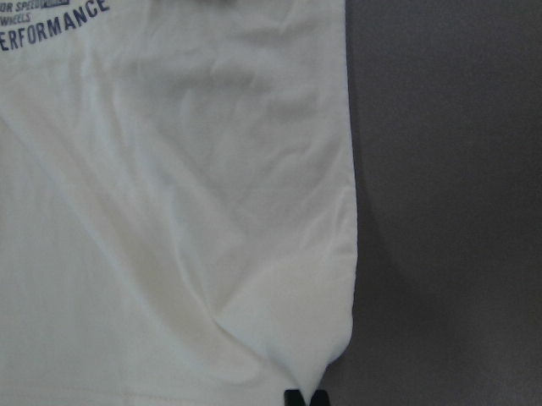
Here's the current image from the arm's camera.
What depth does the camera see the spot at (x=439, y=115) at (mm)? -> 180 mm.
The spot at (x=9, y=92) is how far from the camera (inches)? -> 9.0 in.
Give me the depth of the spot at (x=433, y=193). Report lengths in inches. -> 7.2 in.
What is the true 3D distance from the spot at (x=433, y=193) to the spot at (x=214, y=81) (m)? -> 0.121 m.
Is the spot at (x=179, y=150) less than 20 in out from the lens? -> Yes.
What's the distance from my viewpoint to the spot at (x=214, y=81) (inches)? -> 7.9 in.
